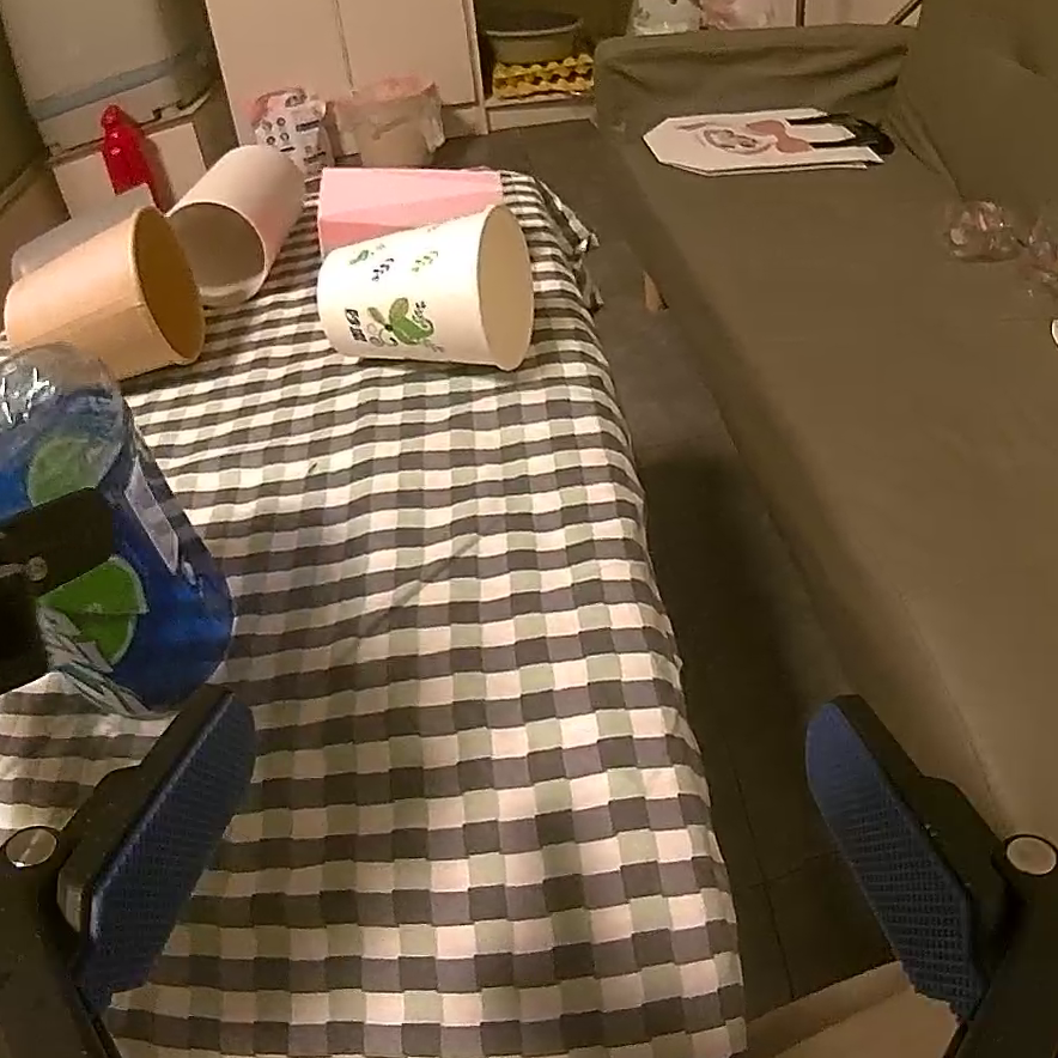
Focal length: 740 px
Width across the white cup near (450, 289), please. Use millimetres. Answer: 56 mm
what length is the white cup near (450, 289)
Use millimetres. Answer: 95 mm
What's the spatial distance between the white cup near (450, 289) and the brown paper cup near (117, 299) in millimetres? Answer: 164 mm
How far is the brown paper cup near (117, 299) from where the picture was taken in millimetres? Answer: 300 mm
